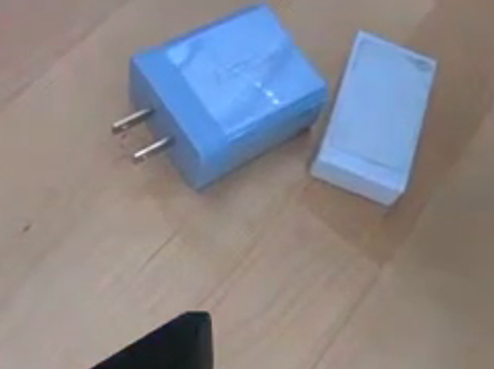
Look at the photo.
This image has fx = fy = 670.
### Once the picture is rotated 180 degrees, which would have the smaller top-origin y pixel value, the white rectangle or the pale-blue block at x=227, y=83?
the white rectangle

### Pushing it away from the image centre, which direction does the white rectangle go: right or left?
right

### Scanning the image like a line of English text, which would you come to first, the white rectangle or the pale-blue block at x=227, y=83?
the pale-blue block

